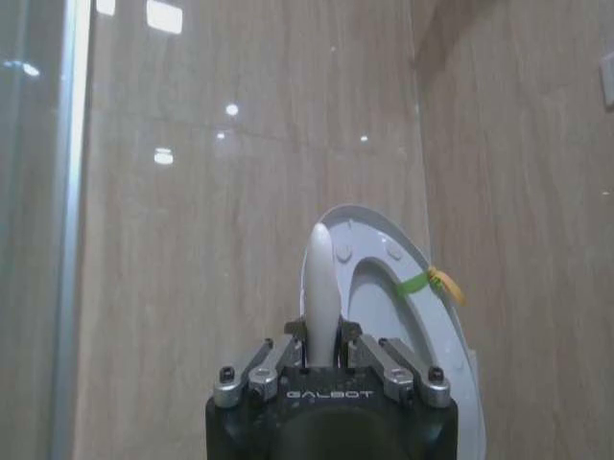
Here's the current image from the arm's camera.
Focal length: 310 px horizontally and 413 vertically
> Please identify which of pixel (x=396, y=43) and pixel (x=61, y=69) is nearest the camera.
It looks like pixel (x=61, y=69) is nearer.
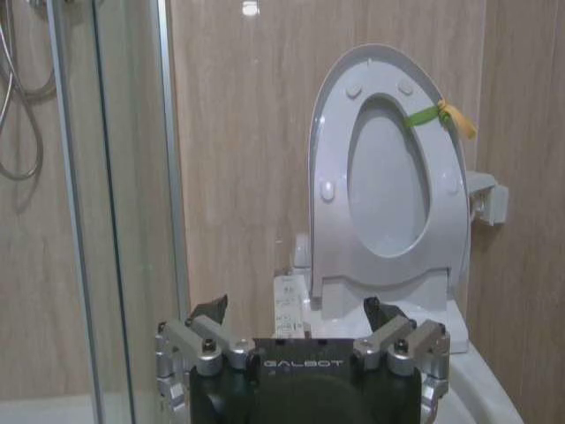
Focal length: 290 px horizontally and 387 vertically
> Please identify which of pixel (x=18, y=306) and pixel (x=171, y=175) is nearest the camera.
It looks like pixel (x=171, y=175) is nearer.
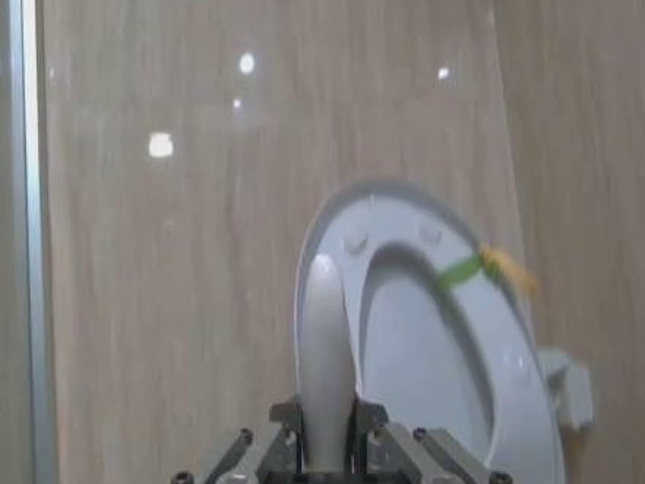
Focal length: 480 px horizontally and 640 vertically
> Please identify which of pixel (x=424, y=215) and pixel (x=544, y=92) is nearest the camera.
It looks like pixel (x=424, y=215) is nearer.
